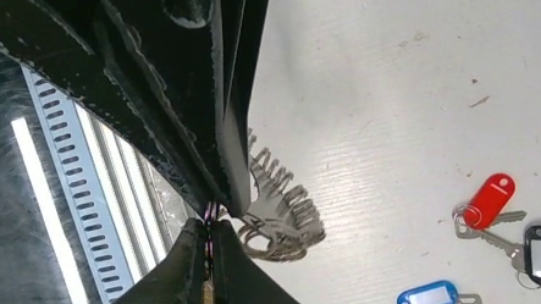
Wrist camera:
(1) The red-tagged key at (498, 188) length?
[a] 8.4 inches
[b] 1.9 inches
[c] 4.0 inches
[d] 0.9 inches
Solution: [b] 1.9 inches
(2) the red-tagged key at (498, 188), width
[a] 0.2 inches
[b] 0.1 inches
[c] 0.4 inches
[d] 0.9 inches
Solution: [d] 0.9 inches
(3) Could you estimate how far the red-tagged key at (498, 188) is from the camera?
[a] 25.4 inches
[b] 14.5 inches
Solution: [b] 14.5 inches
